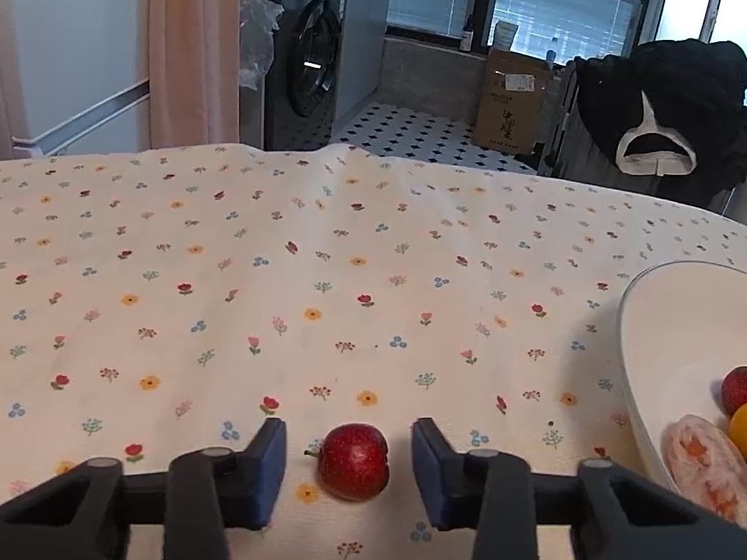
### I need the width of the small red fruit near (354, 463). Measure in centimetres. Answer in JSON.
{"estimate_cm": 2.2}

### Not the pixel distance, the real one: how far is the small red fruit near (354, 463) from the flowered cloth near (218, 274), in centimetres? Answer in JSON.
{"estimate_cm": 12.5}

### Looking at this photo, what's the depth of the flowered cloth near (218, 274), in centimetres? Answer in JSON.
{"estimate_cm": 23.9}

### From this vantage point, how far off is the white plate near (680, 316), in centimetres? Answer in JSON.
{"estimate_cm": 21.2}

